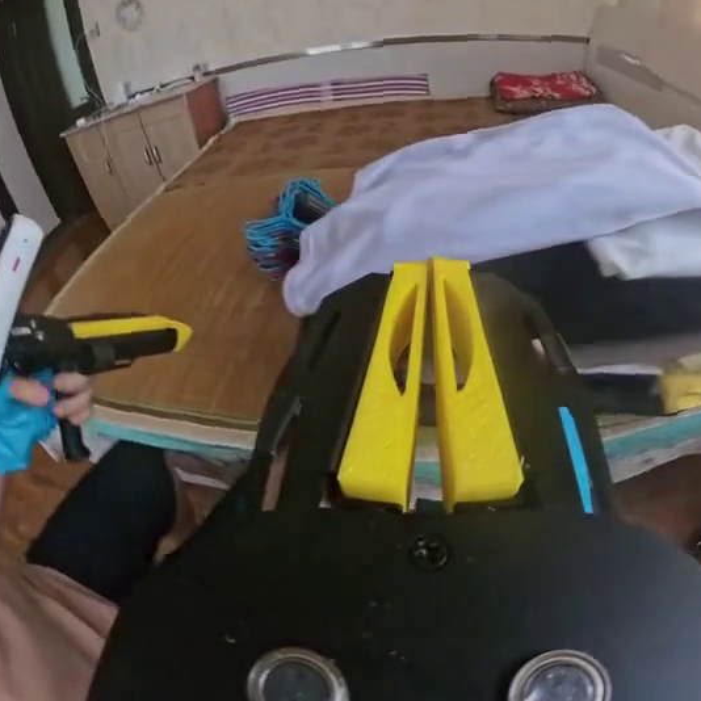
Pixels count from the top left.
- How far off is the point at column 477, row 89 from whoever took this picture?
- 1.75 metres
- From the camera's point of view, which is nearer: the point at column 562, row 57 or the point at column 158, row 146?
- the point at column 562, row 57
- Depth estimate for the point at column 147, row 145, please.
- 2.01 metres
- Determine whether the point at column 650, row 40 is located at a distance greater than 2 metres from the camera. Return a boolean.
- false
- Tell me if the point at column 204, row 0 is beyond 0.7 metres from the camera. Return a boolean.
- true
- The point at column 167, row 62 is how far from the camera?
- 1.92 metres
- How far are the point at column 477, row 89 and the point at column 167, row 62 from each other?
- 2.15 metres
